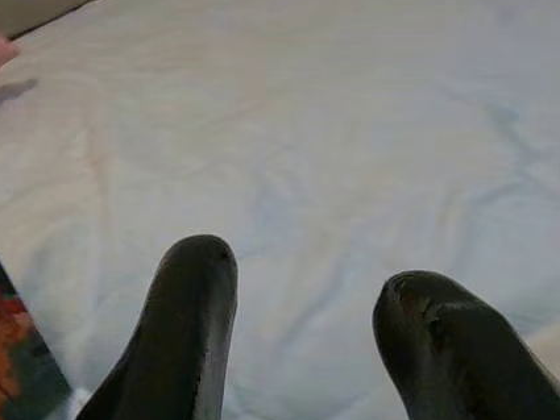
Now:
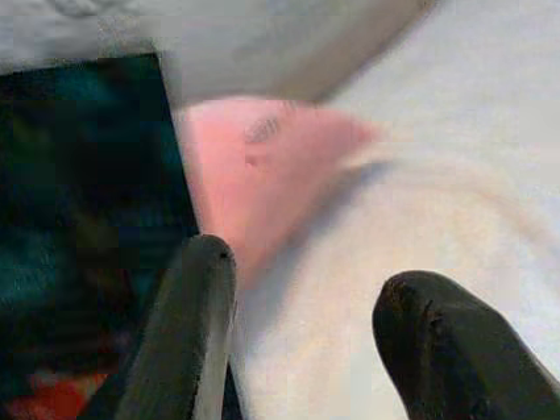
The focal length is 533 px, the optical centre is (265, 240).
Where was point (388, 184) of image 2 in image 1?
[27, 93]
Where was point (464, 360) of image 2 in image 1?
on the gripper
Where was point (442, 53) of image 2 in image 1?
[136, 2]
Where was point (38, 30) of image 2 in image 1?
out of view
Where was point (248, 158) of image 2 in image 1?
out of view
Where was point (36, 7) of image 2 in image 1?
out of view
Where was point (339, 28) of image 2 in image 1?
out of view
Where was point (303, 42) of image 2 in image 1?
out of view
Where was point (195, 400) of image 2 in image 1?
on the gripper
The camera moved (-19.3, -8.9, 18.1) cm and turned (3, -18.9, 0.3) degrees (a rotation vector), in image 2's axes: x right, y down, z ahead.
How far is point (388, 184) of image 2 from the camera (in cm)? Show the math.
In image 1: (27, 93)
Lens distortion: small
With the camera's turn undone = (27, 93) rotated by (-3, 18.9, -0.3) degrees = (218, 134)
Shift in x = 218 − 388 = -170 px
Pixels from centre = 218 − 265 = -47 px
Depth = (focal length × move right − pixels from centre × move ahead) ÷ shift = (533 × (-19.3) − (-47) × 18.1) ÷ (-170) = (-10286.9 − (-850.7)) ÷ (-170) = -9436.2 ÷ (-170) = 55.5 cm
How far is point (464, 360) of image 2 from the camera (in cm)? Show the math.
In image 1: it moves with the camera, so can't triangulate
Estimated depth ≈ 6.9 cm
